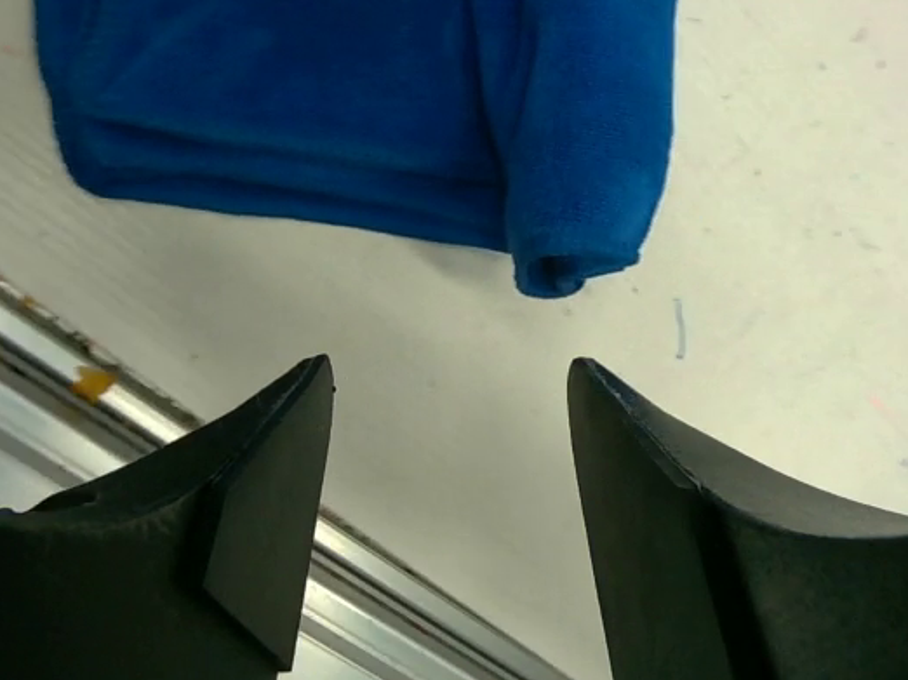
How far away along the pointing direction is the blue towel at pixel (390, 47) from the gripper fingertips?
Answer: approx. 10.3 centimeters
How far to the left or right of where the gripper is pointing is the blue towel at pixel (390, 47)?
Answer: left: 1.8 centimeters
